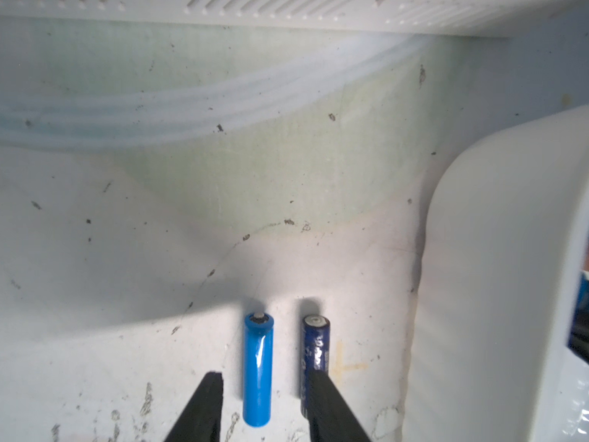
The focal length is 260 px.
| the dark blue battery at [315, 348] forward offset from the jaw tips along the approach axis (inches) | 0.8 |
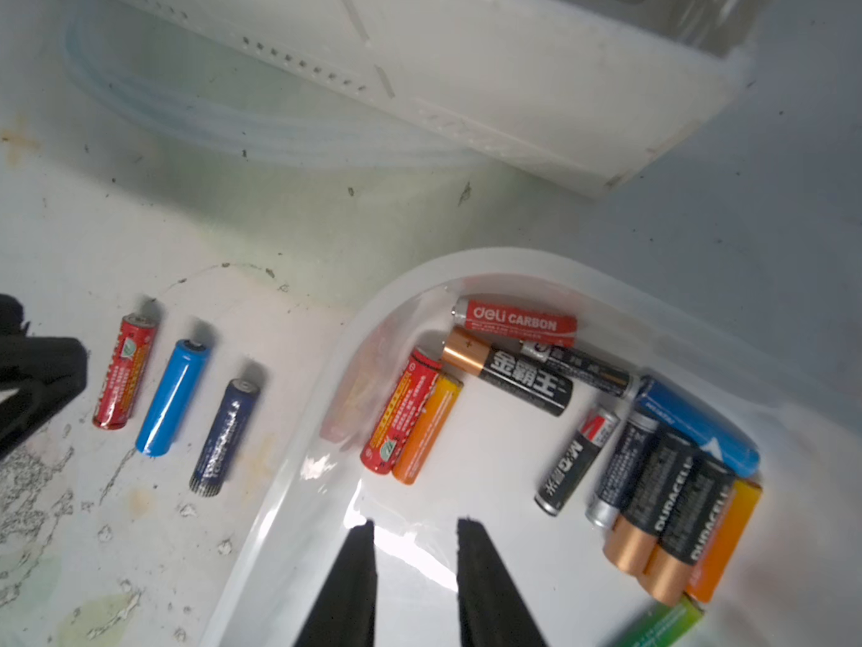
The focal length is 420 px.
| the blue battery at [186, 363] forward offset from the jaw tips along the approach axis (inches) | 3.4 |
